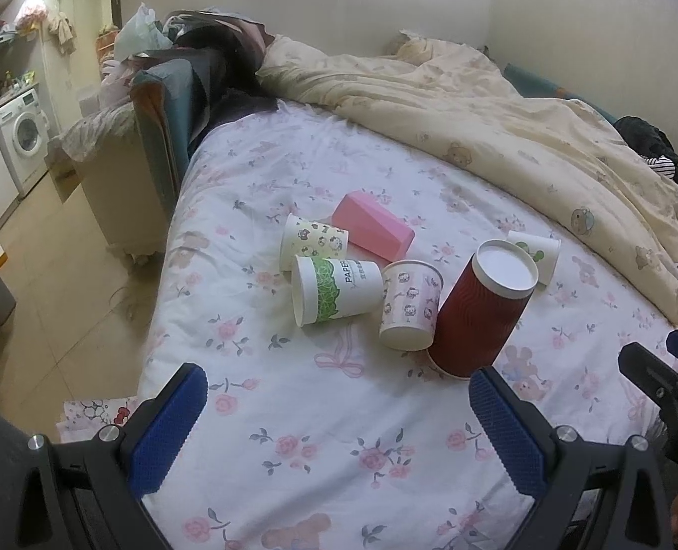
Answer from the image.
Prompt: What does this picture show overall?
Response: It shows a robot gripper's view of several paper cups and a pink object on a bed with a floral sheet and a rumpled cream cover, with a washing machine in the background.

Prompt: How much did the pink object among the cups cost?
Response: The photo can't tell us how much the pink object cost.

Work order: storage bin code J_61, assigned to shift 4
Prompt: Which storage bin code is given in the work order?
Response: The storage bin code is J_61.

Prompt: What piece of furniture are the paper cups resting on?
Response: The paper cups are resting on a bed.

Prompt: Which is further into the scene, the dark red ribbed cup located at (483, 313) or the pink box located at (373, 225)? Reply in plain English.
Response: Given the dark red ribbed cup located at (483, 313) and the pink box located at (373, 225), the farther one from the lens is the pink box.

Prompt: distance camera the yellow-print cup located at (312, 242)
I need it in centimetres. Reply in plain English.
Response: The camera is separated from the yellow-print cup located at (312, 242) by 33 centimeters.

